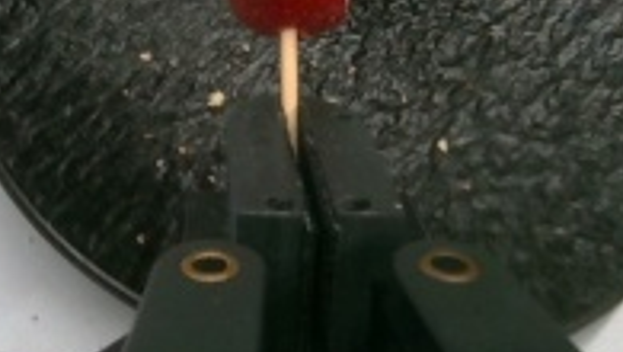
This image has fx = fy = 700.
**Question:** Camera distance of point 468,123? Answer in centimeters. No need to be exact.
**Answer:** About 20 centimeters.

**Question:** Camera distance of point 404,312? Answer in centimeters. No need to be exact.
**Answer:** About 7 centimeters.

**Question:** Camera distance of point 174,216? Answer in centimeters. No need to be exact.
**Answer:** About 16 centimeters.

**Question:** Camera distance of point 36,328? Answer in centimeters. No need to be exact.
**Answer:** About 16 centimeters.

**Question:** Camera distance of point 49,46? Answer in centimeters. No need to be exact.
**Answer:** About 17 centimeters.

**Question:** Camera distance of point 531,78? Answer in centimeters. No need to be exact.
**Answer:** About 21 centimeters.

